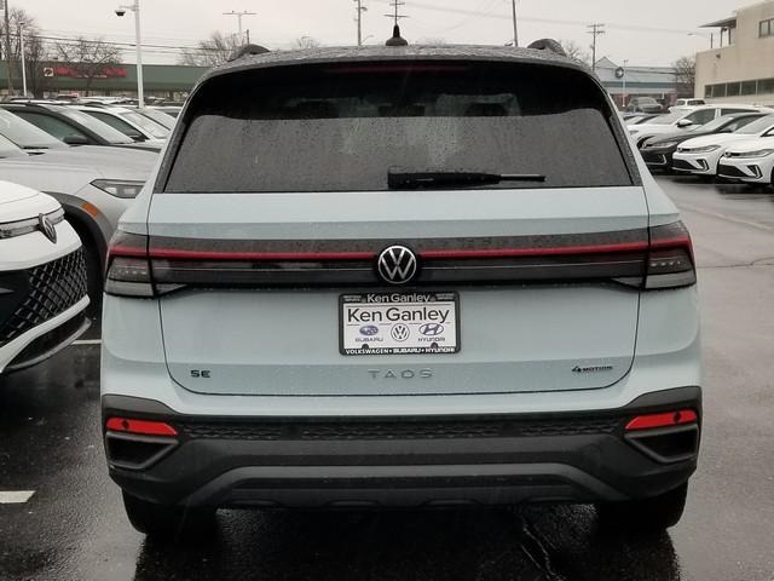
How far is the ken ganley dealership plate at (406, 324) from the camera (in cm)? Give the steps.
Edge pixels: (338, 324), (459, 322)
Physical size: about 31.1 cm
Size in pixels = sqrt((459 - 338)^2 + (324 - 322)^2) = 121 px
Focal length: about 580 px
Distance = focal length * physical size / size in pixels = 580 * 31.1 / 121 = 149.1 cm
